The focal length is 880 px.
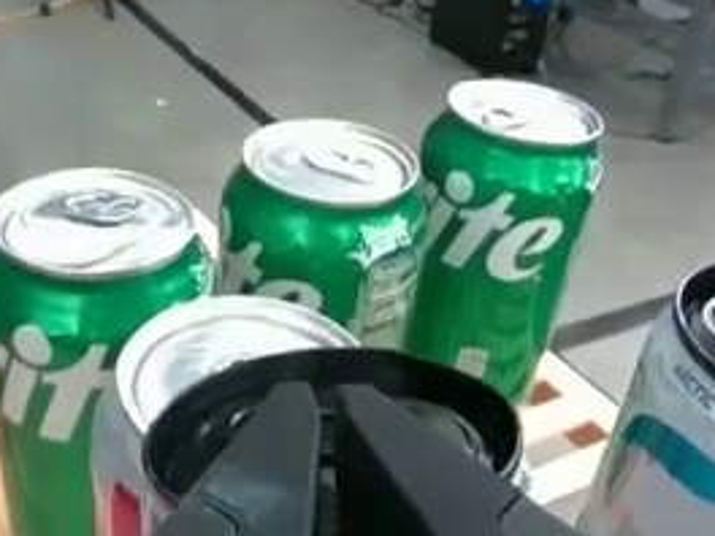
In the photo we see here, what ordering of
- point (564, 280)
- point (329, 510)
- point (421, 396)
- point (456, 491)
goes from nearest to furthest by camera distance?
1. point (456, 491)
2. point (329, 510)
3. point (421, 396)
4. point (564, 280)

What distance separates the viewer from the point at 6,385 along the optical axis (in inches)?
8.72

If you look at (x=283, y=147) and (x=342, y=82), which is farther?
(x=342, y=82)

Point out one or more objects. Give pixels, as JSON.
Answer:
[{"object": "silver cola can", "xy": [209, 353]}]

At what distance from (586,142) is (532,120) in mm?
20

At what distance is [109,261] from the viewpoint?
0.686 ft

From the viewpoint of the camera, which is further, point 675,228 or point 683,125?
point 683,125

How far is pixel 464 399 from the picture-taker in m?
0.129

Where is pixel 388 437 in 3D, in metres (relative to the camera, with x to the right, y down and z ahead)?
(0.003, 0.017, 0.089)

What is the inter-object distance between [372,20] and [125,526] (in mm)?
3954

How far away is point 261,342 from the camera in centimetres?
19.2

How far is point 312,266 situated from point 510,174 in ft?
0.280

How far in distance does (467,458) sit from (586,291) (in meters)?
2.328

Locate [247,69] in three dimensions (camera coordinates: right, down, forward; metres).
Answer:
(-0.419, -0.747, 3.295)

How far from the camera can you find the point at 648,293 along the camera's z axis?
2363mm

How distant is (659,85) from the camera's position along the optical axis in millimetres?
3574

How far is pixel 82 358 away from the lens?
8.30 inches

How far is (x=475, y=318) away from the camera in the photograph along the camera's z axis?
326 mm
